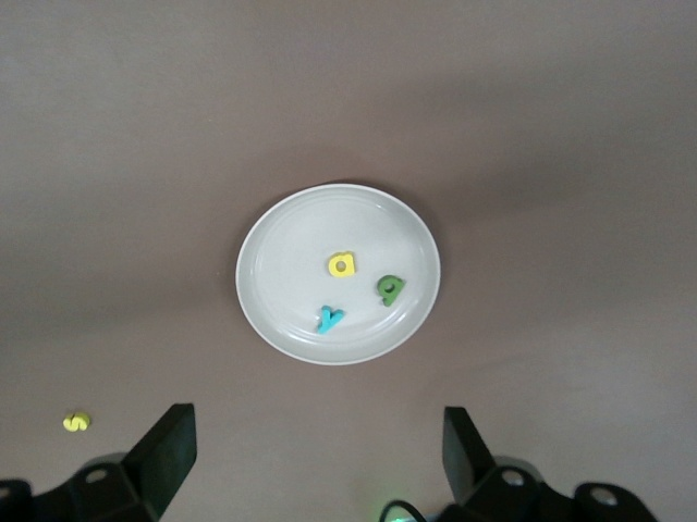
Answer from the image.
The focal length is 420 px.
[request] What distance is the plate from the camera at (inches)? A rough figure will do. Digits only.
[reply] 18
[request] The plate: how wide (inches)? A rough figure will do. Digits only.
[reply] 8
